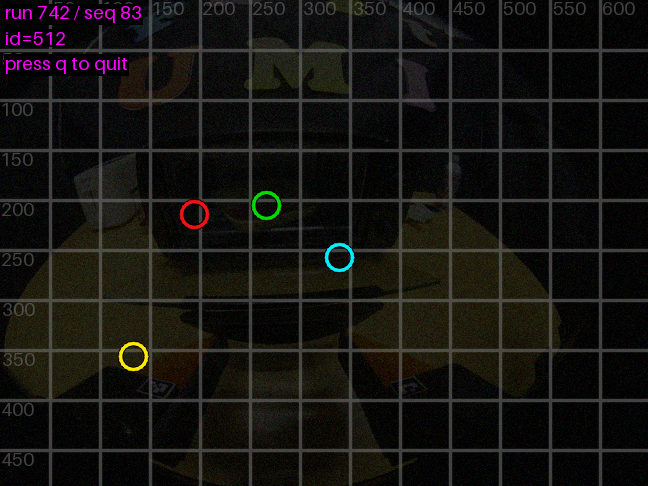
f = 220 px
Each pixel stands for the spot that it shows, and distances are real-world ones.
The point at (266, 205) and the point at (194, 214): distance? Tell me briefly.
~10.5 centimeters

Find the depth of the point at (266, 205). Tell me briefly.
The camera is 28.7 centimeters from the point at (266, 205).

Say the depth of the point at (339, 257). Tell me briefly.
Its depth is about 30.1 centimeters.

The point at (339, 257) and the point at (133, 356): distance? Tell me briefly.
About 29.3 centimeters, straight-line.

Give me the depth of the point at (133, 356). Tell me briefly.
Looks like 11.9 centimeters.

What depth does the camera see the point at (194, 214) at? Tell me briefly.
The depth is 26.1 centimeters.

